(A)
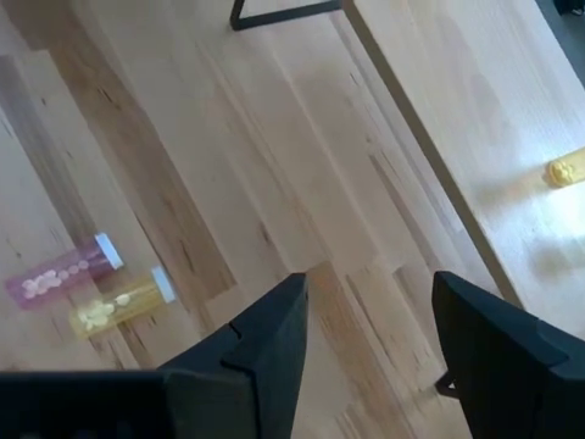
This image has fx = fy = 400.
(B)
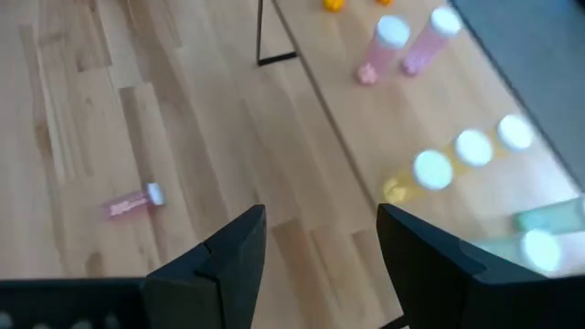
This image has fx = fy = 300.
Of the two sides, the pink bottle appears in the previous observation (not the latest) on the left.
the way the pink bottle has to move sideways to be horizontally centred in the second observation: left.
